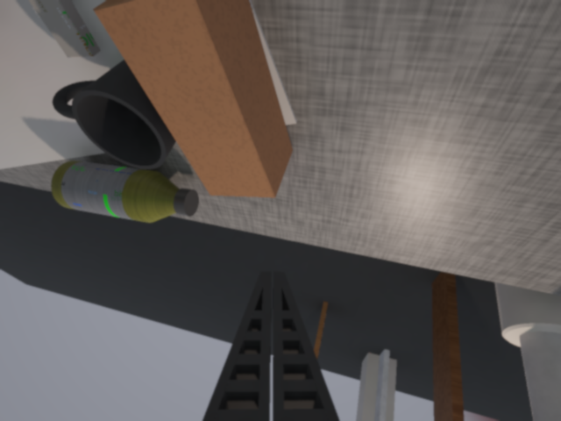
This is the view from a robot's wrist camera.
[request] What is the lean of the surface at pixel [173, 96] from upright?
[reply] 90 deg
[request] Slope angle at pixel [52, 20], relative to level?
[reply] 0 deg
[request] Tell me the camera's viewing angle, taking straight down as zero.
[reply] 55 deg
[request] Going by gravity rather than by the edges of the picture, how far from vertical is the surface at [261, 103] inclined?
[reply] 0 deg
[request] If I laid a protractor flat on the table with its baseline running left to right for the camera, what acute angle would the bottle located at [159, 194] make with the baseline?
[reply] 7 deg
